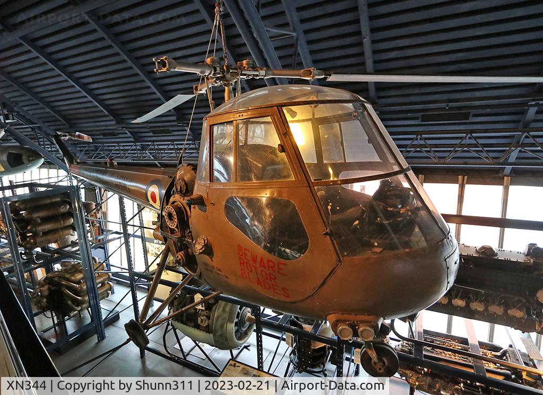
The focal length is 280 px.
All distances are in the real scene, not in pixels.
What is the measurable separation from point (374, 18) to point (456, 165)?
14.1ft

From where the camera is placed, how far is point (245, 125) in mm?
2289

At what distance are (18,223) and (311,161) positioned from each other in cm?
787

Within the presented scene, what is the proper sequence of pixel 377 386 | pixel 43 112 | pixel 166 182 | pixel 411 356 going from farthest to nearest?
pixel 43 112 → pixel 377 386 → pixel 166 182 → pixel 411 356

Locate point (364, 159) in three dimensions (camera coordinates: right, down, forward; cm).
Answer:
(78, -32, 234)

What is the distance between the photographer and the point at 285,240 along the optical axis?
2.01 meters

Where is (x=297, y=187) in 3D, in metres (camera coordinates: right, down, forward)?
(0.18, -0.07, 1.98)

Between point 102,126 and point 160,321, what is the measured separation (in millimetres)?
11697

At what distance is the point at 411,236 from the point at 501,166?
7.47 meters

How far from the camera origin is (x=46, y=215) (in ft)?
23.0

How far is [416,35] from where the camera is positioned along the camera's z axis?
583cm

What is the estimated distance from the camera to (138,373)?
19.8ft

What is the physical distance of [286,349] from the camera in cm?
689

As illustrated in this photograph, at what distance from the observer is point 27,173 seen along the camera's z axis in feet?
69.7

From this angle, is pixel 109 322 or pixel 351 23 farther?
pixel 109 322

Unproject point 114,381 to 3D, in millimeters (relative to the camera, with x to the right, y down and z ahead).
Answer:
(-3208, 3773, 5727)

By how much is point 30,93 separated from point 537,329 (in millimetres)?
16261

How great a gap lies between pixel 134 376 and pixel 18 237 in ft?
14.0

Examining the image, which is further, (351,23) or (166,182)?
(351,23)

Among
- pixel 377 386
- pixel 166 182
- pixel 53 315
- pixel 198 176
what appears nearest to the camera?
pixel 198 176

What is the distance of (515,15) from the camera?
16.3 ft

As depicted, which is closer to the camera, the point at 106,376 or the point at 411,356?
the point at 411,356

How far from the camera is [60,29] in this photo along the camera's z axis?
7980 mm
